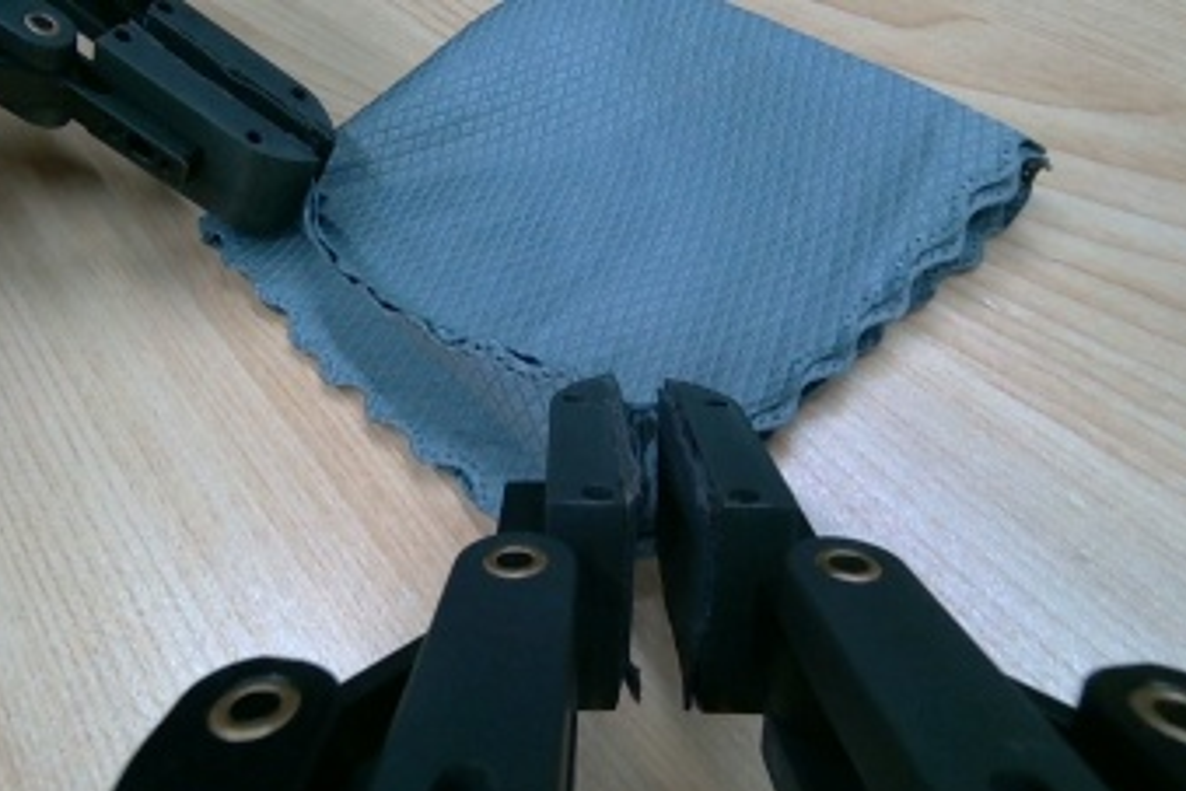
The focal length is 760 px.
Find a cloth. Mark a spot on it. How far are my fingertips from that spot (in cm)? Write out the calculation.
Where the fingertips would meet: pixel (636, 464), depth ≈ 11.2 cm
Cloth: pixel (652, 197), depth ≈ 14.5 cm
Ahead = object depth - fingertip depth = 14.5 - 11.2 = 3.3 cm
Right of the fingertips ≈ 0.6 cm
Down from the fingertips ≈ -4.9 cm
Distance = √(ahead² + right² + down²) = √(3.3² + 0.6² + (-4.9)²) = 5.9 cm
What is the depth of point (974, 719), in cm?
5.0
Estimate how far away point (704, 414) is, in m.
0.09
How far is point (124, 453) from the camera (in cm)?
14.2
